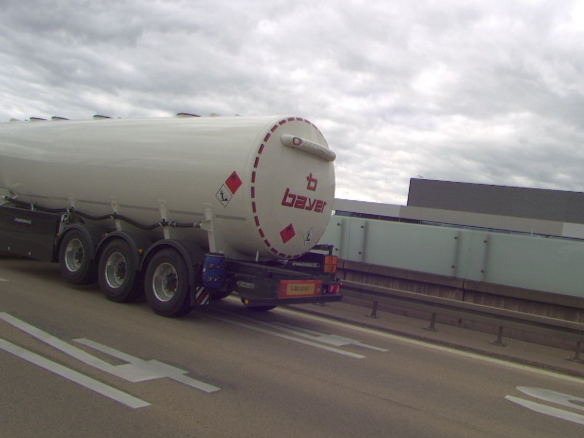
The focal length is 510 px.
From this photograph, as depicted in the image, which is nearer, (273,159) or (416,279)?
(273,159)

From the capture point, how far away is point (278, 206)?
23.8 ft

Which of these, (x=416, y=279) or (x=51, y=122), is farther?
(x=51, y=122)

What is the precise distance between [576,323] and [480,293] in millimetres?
2460

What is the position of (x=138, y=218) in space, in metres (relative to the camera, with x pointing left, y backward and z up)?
(2.65, -9.30, 0.00)

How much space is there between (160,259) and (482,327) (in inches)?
252

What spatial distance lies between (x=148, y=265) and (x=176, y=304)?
0.93 meters

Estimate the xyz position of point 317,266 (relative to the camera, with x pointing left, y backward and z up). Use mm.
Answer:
(-466, -8978, -802)

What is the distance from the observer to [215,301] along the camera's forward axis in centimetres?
748

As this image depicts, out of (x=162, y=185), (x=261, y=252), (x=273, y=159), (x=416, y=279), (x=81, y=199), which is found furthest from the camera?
(x=416, y=279)

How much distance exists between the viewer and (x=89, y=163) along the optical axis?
9.95m

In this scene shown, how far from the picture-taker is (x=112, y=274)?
30.6 feet

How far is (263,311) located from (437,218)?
187 feet

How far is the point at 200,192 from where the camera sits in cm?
818

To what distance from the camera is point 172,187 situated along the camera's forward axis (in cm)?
856

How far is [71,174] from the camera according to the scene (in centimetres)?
1021

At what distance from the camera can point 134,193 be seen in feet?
30.1

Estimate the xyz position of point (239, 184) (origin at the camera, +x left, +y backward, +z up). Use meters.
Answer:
(0.74, -7.66, 0.48)

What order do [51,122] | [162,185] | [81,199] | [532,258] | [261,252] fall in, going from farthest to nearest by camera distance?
[51,122] → [81,199] → [532,258] → [162,185] → [261,252]

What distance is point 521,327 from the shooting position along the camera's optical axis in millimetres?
8342

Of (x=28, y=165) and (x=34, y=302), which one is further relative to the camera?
(x=28, y=165)

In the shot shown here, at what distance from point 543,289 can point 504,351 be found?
184cm

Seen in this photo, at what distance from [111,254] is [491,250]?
7.26 meters
